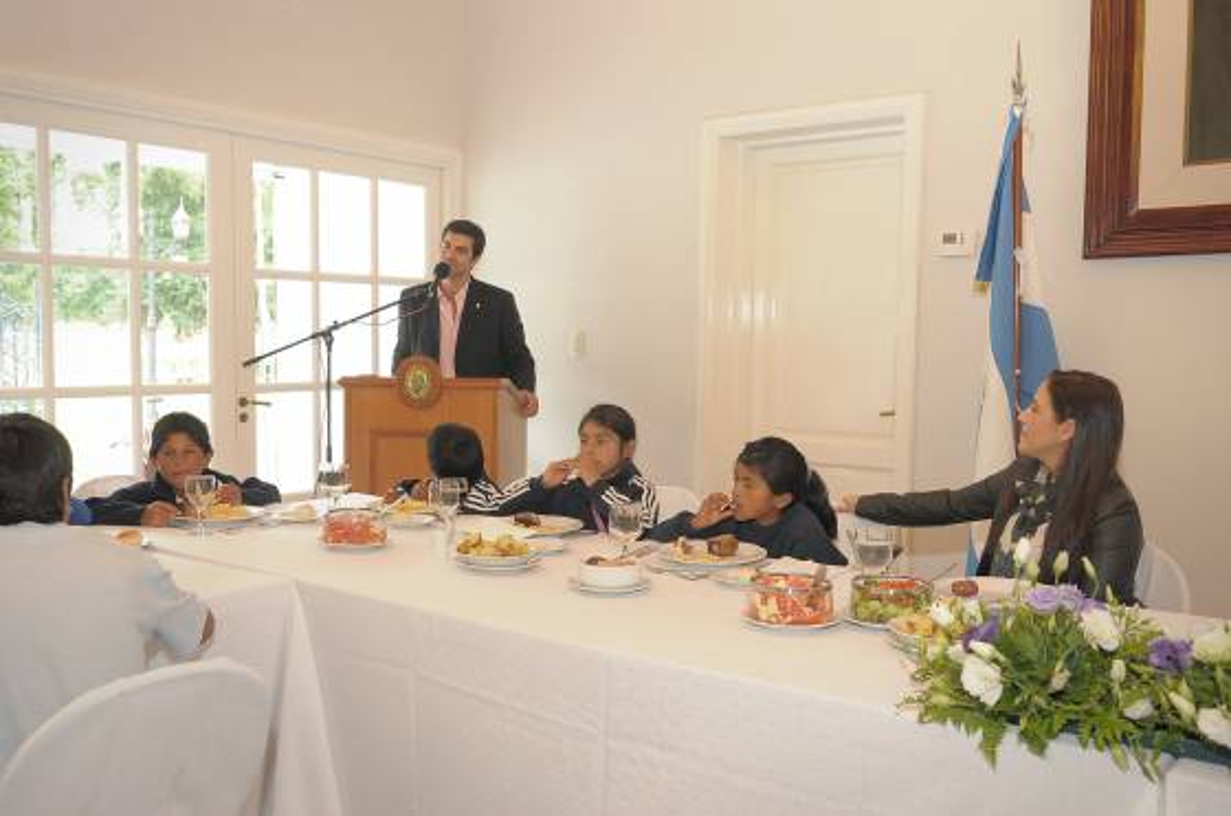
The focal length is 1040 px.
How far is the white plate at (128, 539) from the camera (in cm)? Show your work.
Edge pixels: (114, 537), (147, 539)
True size ≈ 7.7 cm
Size in the image = √((147 − 114)² + (539 − 537)²) = 33 px
Distance = focal length × true size ÷ size in the image = 1040 × 7.7 ÷ 33 = 242.7 cm
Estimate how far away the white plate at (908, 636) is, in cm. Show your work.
Edge pixels: (891, 621), (925, 642)
True size ≈ 6.3 cm
Size in the image = √((925 − 891)² + (642 − 621)²) = 40 px
Distance = focal length × true size ÷ size in the image = 1040 × 6.3 ÷ 40 = 163.8 cm
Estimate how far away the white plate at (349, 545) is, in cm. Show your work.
Edge pixels: (321, 546), (387, 545)
True size ≈ 15.5 cm
Size in the image = √((387 − 321)² + (546 − 545)²) = 66 px
Distance = focal length × true size ÷ size in the image = 1040 × 15.5 ÷ 66 = 244.2 cm
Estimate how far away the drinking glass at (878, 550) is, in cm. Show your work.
Edge pixels: (852, 549), (899, 549)
True size ≈ 8.2 cm
Size in the image = 899 − 852 = 47 px
Distance = focal length × true size ÷ size in the image = 1040 × 8.2 ÷ 47 = 181.4 cm
